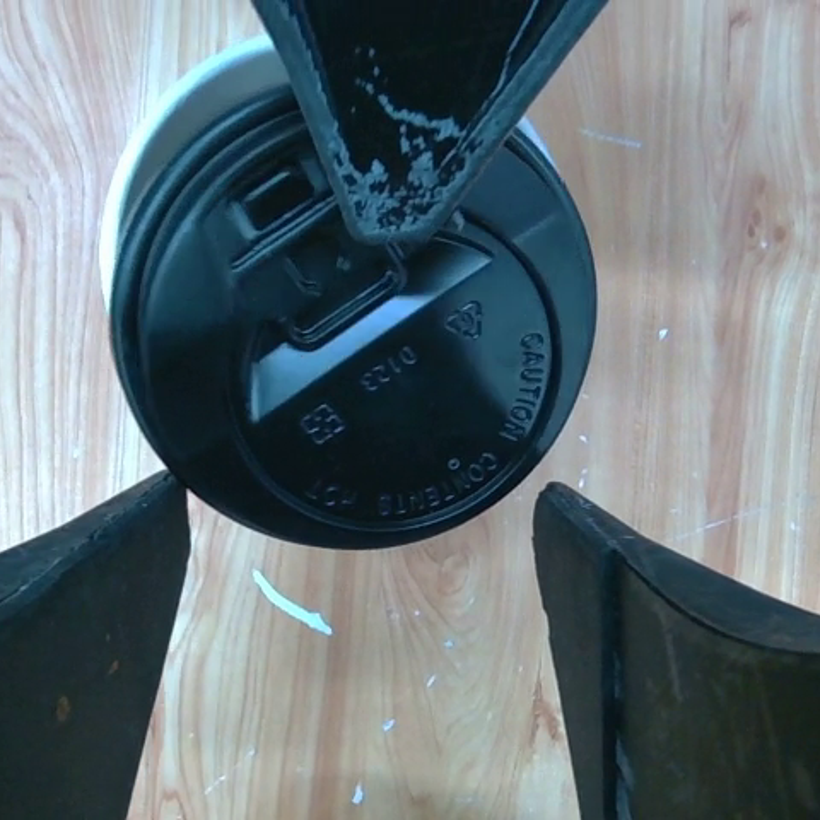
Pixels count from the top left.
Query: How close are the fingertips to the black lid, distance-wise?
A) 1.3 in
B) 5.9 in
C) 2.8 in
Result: A
